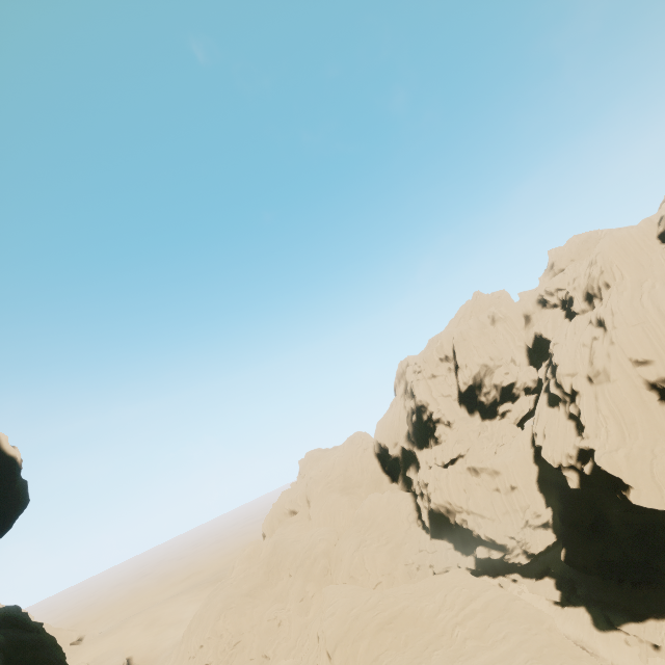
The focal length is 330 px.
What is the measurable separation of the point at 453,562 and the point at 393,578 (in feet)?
36.9

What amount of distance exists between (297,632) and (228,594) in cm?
1477

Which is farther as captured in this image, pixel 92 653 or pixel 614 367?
pixel 92 653

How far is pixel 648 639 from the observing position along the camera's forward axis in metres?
37.1

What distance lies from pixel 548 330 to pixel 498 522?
33.9 m

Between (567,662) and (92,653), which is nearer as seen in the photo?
(567,662)

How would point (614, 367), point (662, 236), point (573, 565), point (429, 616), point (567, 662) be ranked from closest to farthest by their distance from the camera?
point (567, 662) < point (429, 616) < point (614, 367) < point (573, 565) < point (662, 236)

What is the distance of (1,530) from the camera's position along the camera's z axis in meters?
25.8

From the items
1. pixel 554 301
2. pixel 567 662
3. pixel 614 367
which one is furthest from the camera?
pixel 554 301

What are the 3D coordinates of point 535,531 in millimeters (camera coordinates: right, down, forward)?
(30222, 29604, 49469)

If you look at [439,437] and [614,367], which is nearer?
[614,367]

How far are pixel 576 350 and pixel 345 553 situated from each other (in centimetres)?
5371

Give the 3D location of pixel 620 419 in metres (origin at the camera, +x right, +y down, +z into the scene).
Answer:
(34.15, 10.27, 39.38)

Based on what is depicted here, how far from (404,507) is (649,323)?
173 feet

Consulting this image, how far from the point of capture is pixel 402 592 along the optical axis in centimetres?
4538

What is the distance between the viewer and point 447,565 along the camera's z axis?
57.3 meters

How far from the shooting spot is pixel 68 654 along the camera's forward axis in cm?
7669

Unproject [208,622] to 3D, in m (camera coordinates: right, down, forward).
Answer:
(-22.01, 51.48, 58.94)

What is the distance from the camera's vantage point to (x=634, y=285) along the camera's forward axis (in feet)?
148

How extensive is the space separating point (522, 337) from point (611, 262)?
23.8 meters

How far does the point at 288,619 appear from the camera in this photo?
58781mm

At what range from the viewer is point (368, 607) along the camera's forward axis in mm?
37844

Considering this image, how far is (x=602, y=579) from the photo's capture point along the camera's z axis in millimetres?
44500
